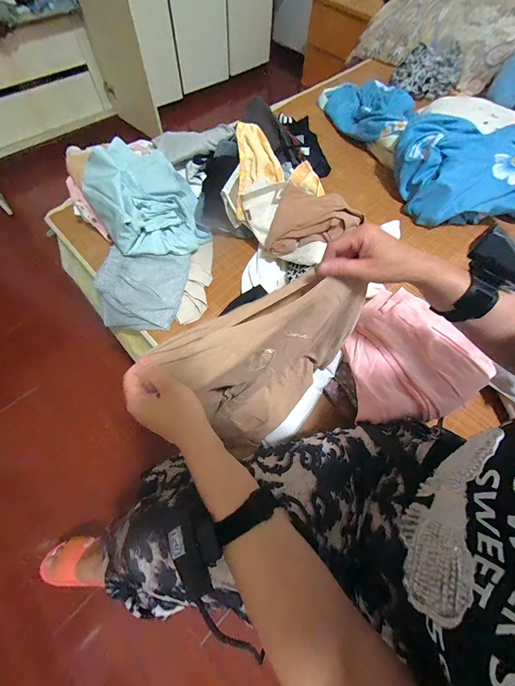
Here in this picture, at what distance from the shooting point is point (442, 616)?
16.9 cm

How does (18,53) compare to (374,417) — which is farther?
(18,53)

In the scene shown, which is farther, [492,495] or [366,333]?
[366,333]

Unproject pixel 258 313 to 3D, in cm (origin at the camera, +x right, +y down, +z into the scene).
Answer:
(0.2, -4.0, 36.5)

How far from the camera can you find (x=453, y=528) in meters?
0.196

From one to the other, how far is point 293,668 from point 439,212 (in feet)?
3.104

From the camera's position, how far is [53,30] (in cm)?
119.5

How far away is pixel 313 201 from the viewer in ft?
2.176

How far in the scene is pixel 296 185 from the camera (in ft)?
2.413

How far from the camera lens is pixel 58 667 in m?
0.749

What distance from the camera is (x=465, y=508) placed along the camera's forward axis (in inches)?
7.70

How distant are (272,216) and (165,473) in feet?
2.019

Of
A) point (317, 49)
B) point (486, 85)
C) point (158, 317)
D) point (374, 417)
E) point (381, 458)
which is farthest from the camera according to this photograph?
point (317, 49)

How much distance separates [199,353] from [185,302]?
33.5 centimetres

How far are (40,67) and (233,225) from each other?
146.4 cm

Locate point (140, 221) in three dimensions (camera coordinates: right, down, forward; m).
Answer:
(-0.262, -0.272, 0.608)

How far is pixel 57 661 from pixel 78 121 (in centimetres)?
227.5

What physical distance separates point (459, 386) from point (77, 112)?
2100 millimetres

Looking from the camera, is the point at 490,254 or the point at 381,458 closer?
the point at 490,254

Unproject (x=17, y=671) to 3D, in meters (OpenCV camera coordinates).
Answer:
(-0.636, 0.870, 0.719)

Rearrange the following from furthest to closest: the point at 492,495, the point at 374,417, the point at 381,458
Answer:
the point at 374,417
the point at 381,458
the point at 492,495

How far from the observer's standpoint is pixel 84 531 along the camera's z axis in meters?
0.710

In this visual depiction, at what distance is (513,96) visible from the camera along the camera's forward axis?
98.8 centimetres
